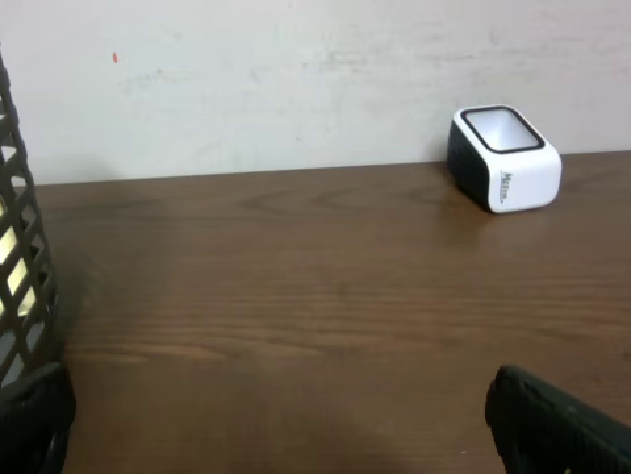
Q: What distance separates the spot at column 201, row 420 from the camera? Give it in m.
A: roughly 0.271 meters
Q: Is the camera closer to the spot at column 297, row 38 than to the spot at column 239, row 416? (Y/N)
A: N
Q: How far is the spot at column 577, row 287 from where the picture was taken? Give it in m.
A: roughly 0.382 meters
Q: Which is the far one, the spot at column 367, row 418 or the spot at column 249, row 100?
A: the spot at column 249, row 100
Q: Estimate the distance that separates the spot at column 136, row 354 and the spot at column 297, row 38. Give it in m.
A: roughly 0.408 meters
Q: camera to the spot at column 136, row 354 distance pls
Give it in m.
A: roughly 0.317 meters
